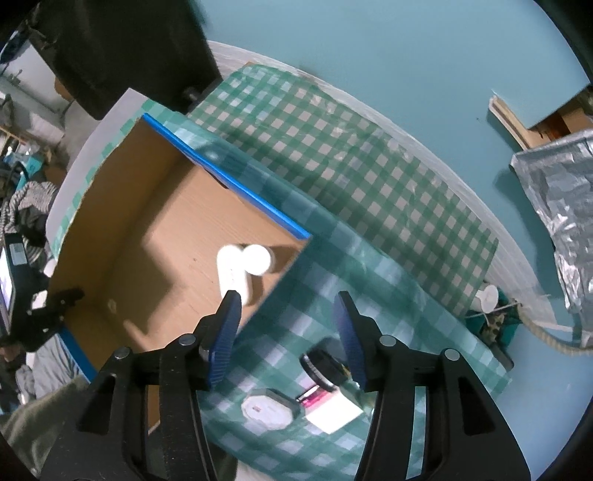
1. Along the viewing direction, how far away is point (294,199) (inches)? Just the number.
10.8
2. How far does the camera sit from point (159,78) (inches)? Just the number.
25.9
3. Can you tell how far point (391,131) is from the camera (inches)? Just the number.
23.0
